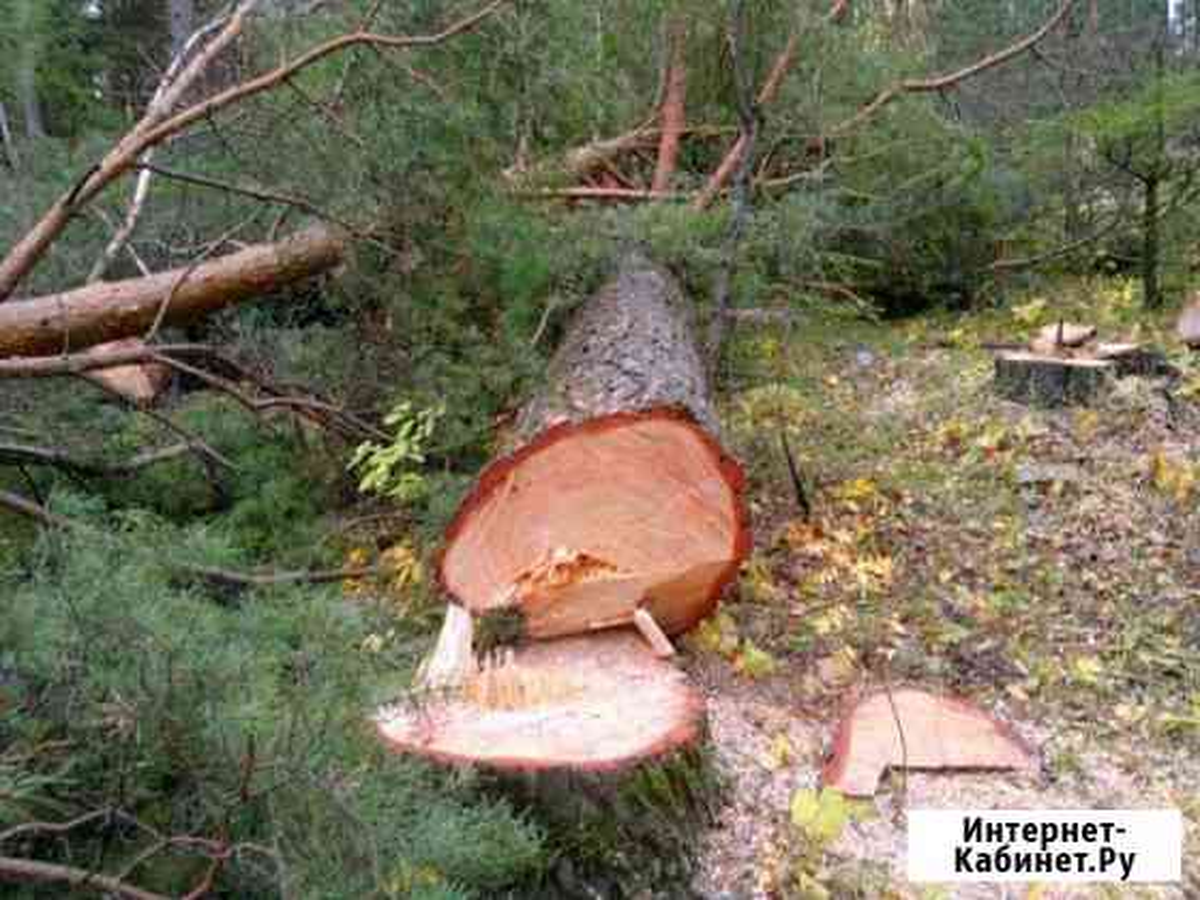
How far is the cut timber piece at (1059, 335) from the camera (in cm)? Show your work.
Edge pixels: (1032, 339), (1095, 335)
True span ≈ 29.9 cm
Span in the image = sqrt((1095 - 1032)^2 + (339 - 335)^2) = 63 px
Focal length ≈ 930 px
Distance = focal length * true span / span in the image = 930 * 29.9 / 63 = 441.4 cm
